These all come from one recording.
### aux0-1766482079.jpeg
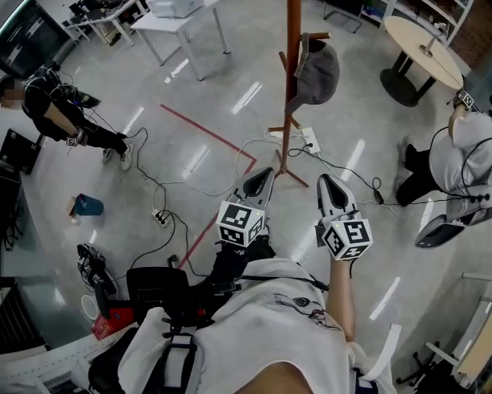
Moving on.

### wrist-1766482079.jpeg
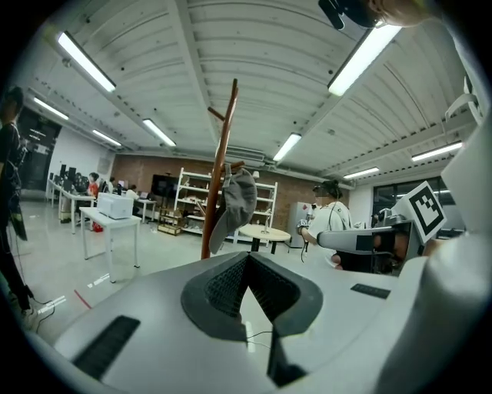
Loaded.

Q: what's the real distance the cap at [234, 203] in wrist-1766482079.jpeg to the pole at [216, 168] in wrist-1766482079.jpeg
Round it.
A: 15 cm.
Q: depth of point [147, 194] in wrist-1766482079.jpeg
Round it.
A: 338 cm.
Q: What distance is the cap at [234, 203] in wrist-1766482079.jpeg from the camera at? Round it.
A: 31 cm.
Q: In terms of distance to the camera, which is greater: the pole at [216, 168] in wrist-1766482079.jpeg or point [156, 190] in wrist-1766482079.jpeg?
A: Point [156, 190] in wrist-1766482079.jpeg.
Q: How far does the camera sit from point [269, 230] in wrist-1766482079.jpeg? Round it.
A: 217 cm.
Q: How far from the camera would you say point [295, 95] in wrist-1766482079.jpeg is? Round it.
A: 131 cm.
